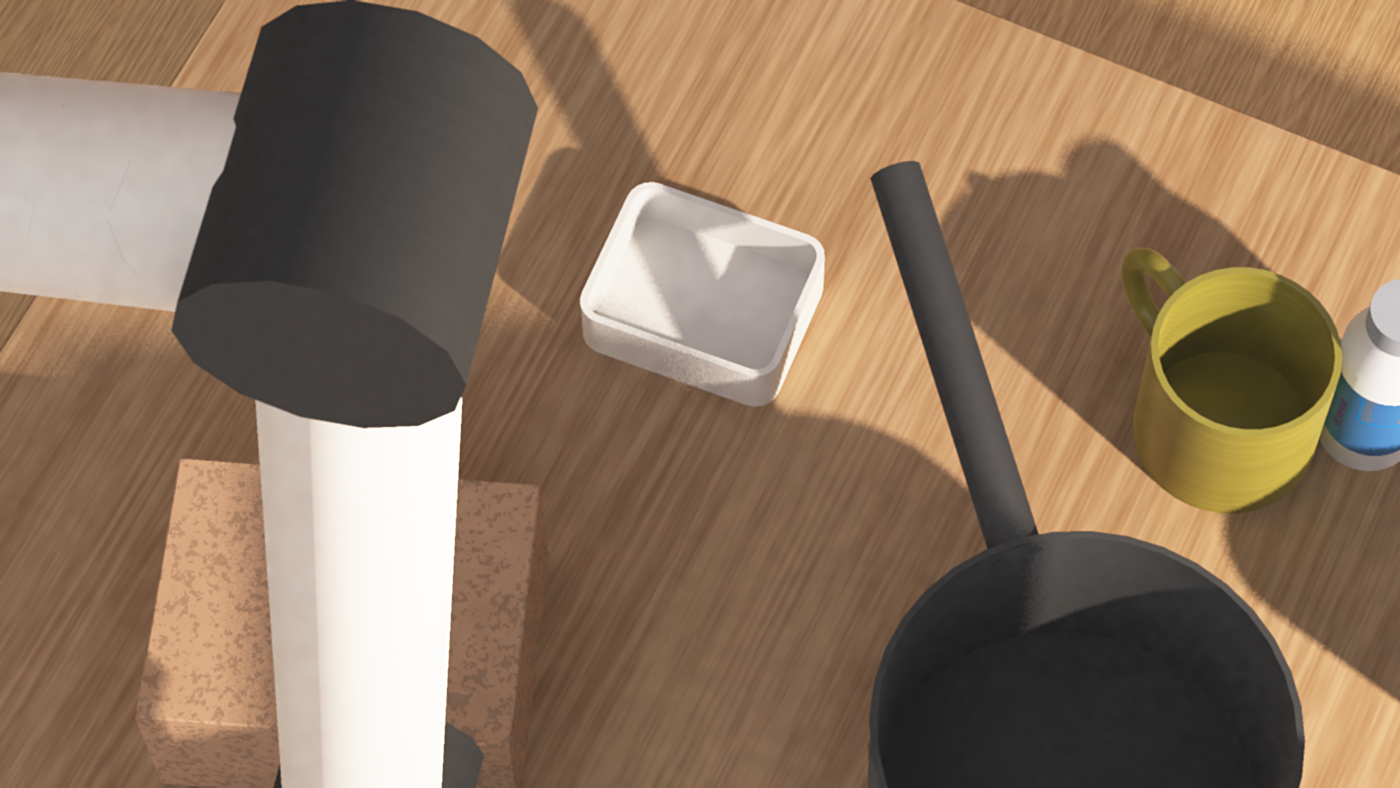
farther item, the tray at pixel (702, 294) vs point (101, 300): The tray at pixel (702, 294)
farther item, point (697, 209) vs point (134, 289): Point (697, 209)
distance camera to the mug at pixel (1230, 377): 1.55 m
